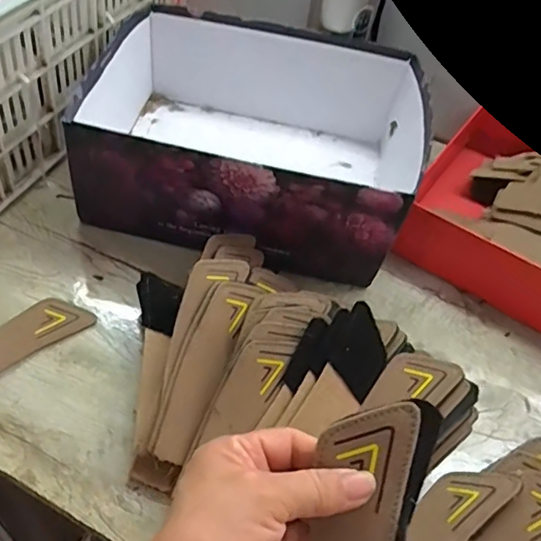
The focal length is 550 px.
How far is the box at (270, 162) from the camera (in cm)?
58.7
